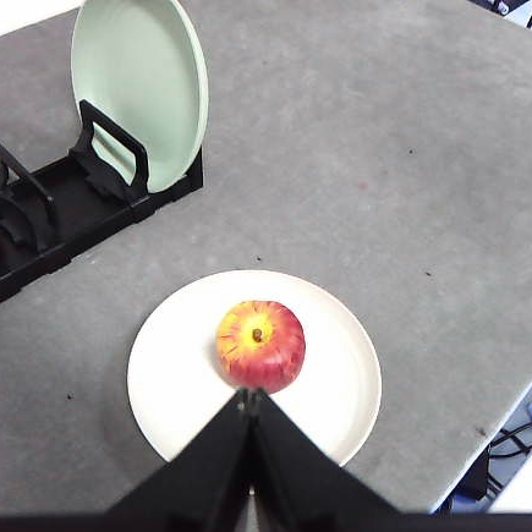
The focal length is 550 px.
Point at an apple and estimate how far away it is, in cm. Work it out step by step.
Position in the image: (261, 345)
Edge pixels: (217, 347), (305, 347)
Apparent size = 305 - 217 = 88 px
Real size ≈ 6.9 cm
Distance from the camera = focal length * real size / apparent size = 550 * 6.9 / 88 = 43.1 cm
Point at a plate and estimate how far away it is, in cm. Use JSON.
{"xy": [176, 388], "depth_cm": 45.3}
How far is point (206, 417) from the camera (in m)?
0.44
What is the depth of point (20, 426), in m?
0.44
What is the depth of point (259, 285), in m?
0.52
